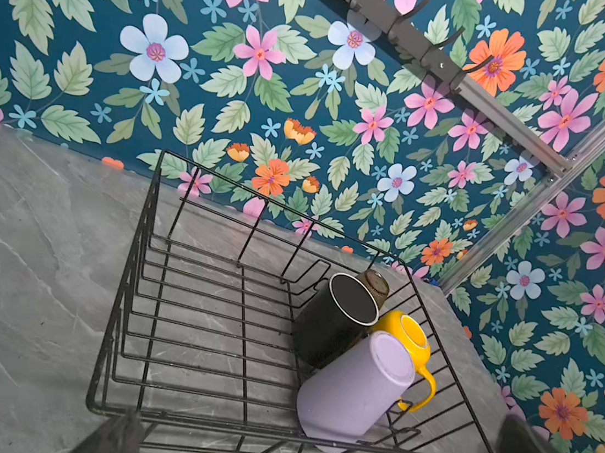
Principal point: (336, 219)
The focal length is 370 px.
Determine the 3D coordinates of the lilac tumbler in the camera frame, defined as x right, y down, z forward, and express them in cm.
[3.2, 16.6, 39.0]

